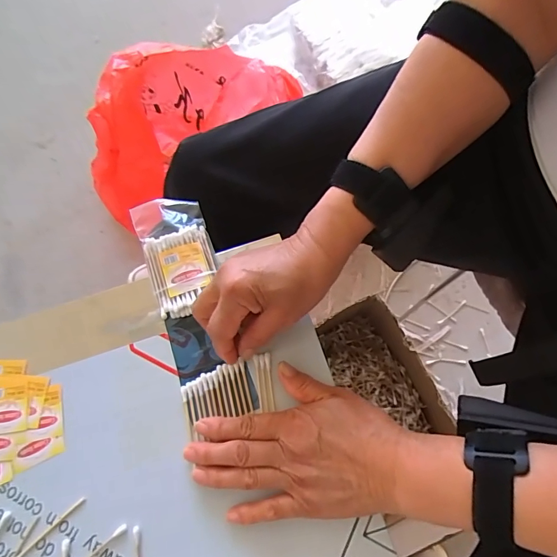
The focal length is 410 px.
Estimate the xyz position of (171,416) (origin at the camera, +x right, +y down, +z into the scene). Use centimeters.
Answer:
(-9.1, 11.7, 34.6)

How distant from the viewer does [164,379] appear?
0.356m

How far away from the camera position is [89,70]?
1.091 m

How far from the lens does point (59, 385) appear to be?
0.359 meters

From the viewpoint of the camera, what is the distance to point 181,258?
375 mm

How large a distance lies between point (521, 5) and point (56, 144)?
102.2 cm

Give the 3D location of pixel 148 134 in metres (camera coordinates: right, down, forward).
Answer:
(-0.275, -0.305, 0.869)

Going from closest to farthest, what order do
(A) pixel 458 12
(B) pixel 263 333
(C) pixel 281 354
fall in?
(A) pixel 458 12 < (B) pixel 263 333 < (C) pixel 281 354

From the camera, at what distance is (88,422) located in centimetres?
35.0

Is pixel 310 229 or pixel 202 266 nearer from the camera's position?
pixel 310 229

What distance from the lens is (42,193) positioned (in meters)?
0.954

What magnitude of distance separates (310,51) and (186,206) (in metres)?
0.508

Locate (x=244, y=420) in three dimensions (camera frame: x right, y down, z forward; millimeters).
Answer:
(-27, 113, 327)

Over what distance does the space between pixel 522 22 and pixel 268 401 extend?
0.311 meters

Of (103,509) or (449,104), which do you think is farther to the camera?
(103,509)

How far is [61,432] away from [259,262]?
0.743 feet

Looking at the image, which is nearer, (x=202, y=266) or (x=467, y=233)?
(x=467, y=233)

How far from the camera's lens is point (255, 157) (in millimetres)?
374

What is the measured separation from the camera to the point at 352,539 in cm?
31.2

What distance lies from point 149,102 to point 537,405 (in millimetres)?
864

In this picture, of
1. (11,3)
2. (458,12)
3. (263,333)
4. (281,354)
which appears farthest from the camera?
(11,3)

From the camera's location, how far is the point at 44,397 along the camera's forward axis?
35.5 cm

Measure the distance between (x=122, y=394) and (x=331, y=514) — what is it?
197 millimetres
